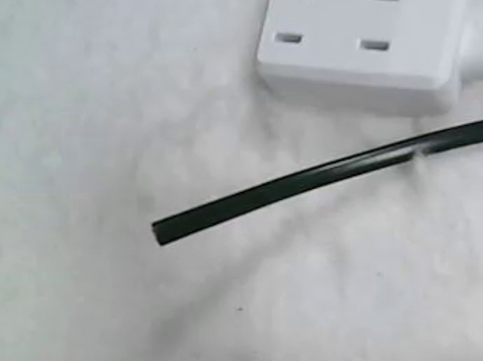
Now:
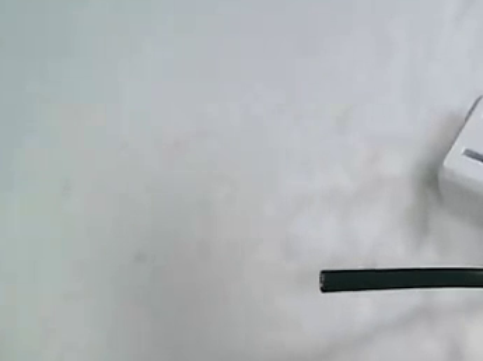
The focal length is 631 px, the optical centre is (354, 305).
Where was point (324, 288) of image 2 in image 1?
[162, 241]
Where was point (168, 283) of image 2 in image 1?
[35, 273]
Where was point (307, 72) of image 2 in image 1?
out of view
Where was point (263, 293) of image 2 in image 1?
[132, 253]
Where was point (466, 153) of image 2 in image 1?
[278, 38]
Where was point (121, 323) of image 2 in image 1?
[3, 330]
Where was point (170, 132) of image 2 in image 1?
out of view
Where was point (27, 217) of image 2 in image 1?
out of view
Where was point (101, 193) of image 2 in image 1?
out of view
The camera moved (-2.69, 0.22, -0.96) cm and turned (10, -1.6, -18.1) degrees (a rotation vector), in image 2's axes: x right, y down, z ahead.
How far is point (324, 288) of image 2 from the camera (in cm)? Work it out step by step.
Match in image 1: (162, 241)
Lens distortion: small
With the camera's turn undone = (162, 241) rotated by (-10, 1.6, 18.1) degrees = (194, 297)
Shift in x = 194 - 324 = -130 px
Pixels from centre = 194 - 354 = -160 px
Depth = (focal length · move right - pixels from centre · move ahead) / shift = (631 · (-2.69) - (-160) · (-0.96)) / (-130) = (-1697.39 - 153.6) / (-130) = -1850.99 / (-130) = 14.2 cm
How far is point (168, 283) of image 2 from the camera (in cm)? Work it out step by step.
Match in image 1: (35, 273)
Lens distortion: small
With the camera's turn undone = (35, 273) rotated by (-10, 1.6, 18.1) degrees = (67, 288)
Shift in x = 67 - 168 = -101 px
Pixels from centre = 67 - 354 = -287 px
Depth = (focal length · move right - pixels from centre · move ahead) / shift = (631 · (-2.69) - (-287) · (-0.96)) / (-101) = (-1697.39 - 275.52) / (-101) = -1972.91 / (-101) = 19.5 cm
